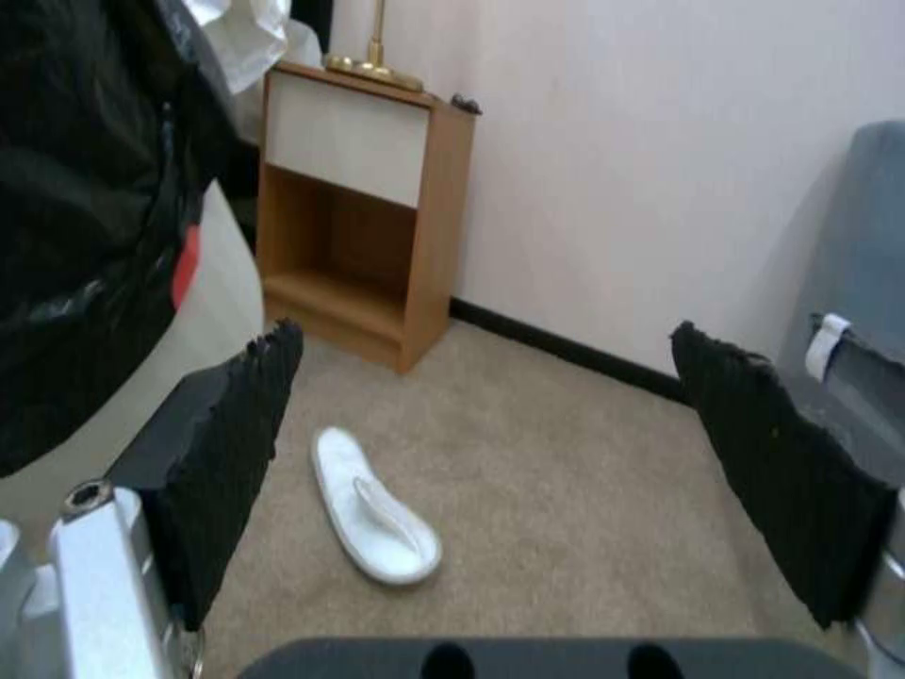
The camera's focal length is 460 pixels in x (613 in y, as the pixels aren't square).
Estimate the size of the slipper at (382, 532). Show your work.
Real size ~ 23.6 cm
Edges: (312, 450), (422, 579)
Size in pixels = sqrt((422 - 312)**2 + (579 - 450)**2) = 170 px
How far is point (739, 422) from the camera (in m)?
0.099
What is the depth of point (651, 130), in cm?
111.1
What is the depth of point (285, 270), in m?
1.134
